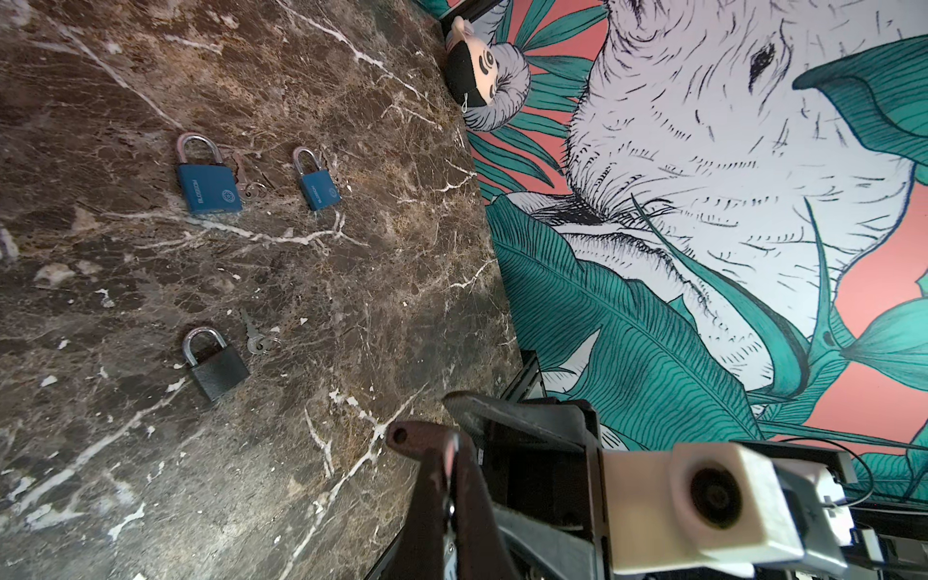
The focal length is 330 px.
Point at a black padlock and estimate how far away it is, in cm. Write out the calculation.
Pixel: (215, 366)
Edge pixels: (190, 331), (232, 388)
Size in the image = √((232 − 190)² + (388 − 331)²) = 71 px
True size ≈ 5.2 cm
Depth = focal length × true size ÷ size in the image = 330 × 5.2 ÷ 71 = 24.2 cm
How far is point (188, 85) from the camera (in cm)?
27.6
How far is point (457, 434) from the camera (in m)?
0.097
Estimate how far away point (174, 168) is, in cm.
25.8
